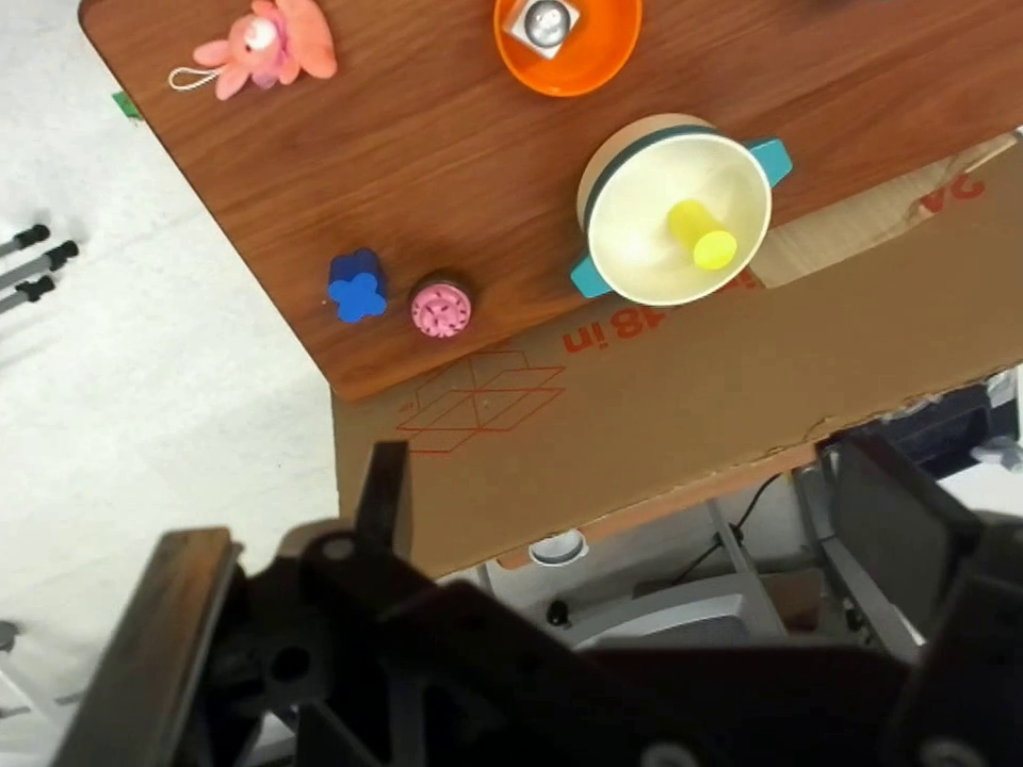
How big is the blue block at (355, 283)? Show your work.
Actual size ≈ 4.7 cm
Opposite edges: (346, 255), (367, 316)
Apparent size = √((367 − 346)² + (316 − 255)²) = 65 px
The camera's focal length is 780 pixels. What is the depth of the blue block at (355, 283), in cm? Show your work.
Depth = focal length × actual size / apparent size = 780 × 4.7 / 65 = 56.4 cm
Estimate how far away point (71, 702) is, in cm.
204.1
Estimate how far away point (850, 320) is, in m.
0.55
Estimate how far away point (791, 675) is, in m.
0.09
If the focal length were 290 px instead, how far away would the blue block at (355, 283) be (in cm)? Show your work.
Depth = focal length × actual size / apparent size = 290 × 4.7 / 65 = 21.0 cm
